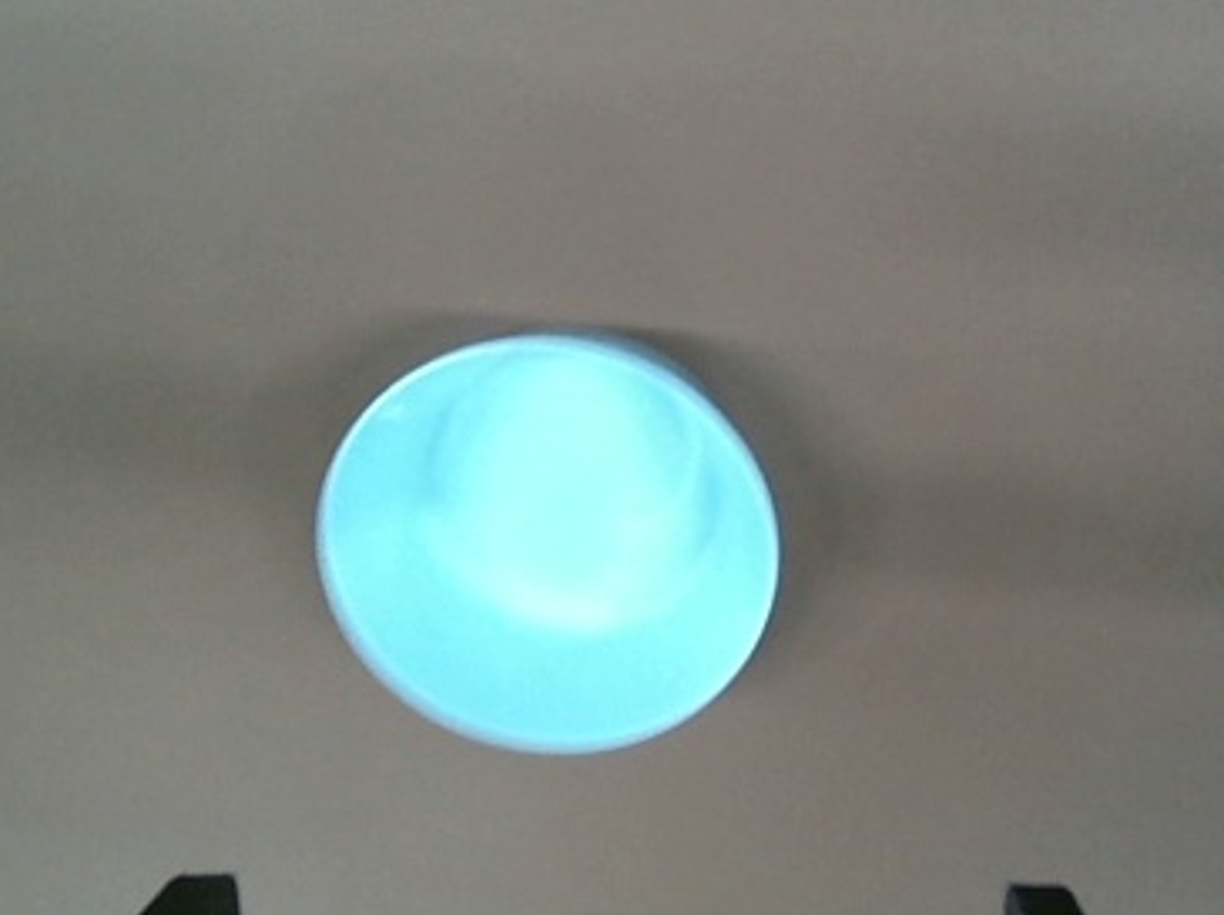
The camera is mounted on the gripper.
(1) 0.06 metres of clearance, enough for the blue bowl?
Solution: nope
(2) I want to know how far the blue bowl is from the camera. Answer in meters. Tell me briefly.
Solution: Roughly 0.383 metres.
